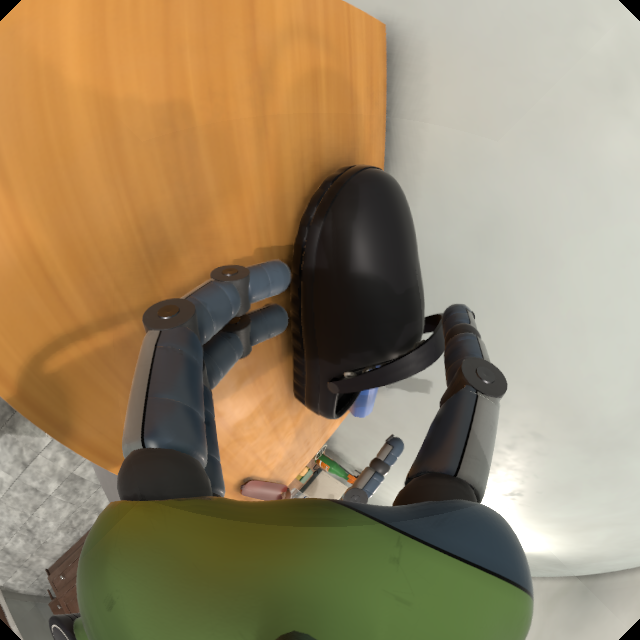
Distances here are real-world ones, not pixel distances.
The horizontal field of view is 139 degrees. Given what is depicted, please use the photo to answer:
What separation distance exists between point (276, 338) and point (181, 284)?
0.340 feet

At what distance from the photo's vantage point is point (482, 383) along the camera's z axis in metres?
0.075

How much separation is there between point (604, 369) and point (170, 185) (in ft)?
1.456

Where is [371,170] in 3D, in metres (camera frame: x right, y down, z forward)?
(0.036, -0.104, 0.161)

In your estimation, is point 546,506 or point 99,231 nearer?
point 99,231

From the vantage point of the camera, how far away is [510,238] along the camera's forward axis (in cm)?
21.0

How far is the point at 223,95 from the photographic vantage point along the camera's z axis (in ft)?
0.285

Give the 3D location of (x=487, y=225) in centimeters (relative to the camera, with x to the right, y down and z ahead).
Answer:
(17.1, -9.7, 22.0)

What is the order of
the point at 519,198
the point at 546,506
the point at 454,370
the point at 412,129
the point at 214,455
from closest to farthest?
the point at 214,455 < the point at 454,370 < the point at 519,198 < the point at 412,129 < the point at 546,506

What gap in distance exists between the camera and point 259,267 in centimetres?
10.6

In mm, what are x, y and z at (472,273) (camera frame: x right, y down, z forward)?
(174, -53, 263)

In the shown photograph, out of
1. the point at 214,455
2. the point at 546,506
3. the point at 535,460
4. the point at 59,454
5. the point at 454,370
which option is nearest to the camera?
the point at 214,455

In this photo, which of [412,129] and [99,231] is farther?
[412,129]

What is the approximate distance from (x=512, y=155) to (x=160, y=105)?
265 mm

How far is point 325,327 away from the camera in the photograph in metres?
0.193

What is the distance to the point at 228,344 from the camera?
101 mm

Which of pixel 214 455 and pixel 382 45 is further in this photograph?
pixel 382 45

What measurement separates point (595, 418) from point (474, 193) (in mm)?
367

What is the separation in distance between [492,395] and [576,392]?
339 millimetres

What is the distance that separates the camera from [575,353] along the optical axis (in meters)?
0.210

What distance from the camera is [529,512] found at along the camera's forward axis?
421mm

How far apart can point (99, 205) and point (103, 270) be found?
0.091ft

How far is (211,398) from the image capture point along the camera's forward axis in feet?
0.271
